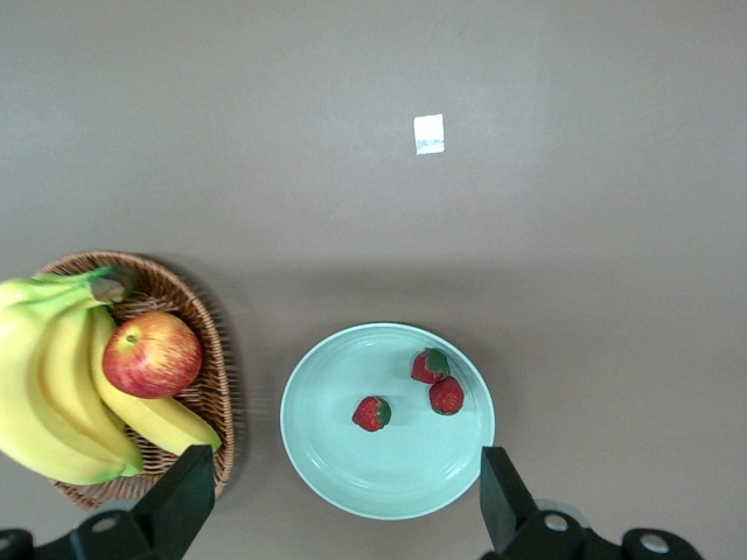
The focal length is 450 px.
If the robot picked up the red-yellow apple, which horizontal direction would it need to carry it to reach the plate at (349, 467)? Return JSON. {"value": "right"}
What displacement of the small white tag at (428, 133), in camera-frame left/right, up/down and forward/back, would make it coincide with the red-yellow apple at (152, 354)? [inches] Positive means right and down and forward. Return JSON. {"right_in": -9, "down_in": 7, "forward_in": -1}
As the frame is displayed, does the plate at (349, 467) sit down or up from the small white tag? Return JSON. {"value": "down"}
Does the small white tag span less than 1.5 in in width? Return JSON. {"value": true}
